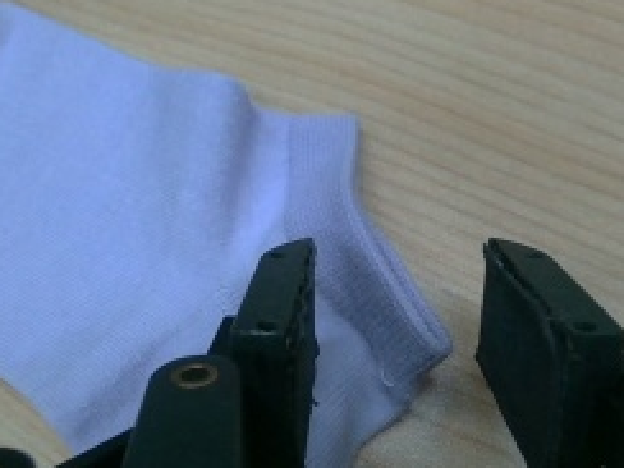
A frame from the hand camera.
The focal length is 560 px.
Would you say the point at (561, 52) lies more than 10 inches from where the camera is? No
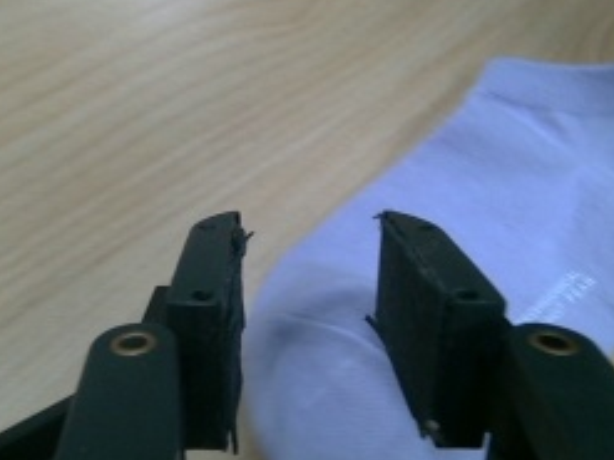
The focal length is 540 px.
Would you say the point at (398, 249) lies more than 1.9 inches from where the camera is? Yes
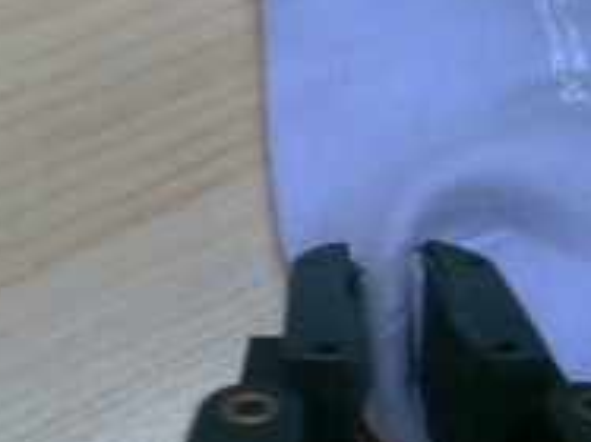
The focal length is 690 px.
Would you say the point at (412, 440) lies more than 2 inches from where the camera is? Yes
